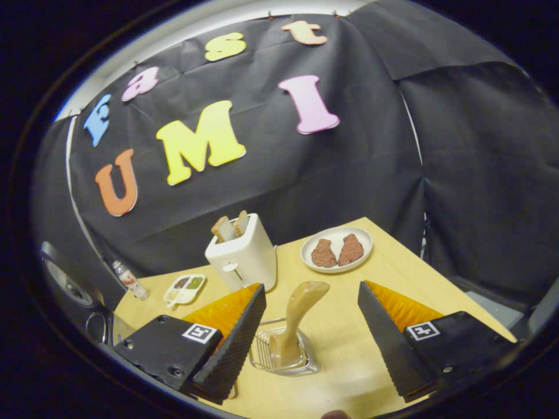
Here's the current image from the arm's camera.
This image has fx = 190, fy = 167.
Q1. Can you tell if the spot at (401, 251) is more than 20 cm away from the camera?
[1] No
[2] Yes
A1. 2

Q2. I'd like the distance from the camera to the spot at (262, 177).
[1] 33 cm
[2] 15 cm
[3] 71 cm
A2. 3

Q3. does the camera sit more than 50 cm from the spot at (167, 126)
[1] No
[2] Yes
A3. 2

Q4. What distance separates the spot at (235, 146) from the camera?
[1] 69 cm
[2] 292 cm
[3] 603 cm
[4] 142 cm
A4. 1

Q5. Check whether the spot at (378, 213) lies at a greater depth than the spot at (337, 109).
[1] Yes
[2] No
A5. 1

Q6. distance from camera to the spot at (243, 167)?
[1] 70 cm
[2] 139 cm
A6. 1

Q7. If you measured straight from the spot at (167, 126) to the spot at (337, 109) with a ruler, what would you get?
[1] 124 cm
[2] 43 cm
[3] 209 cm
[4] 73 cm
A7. 4

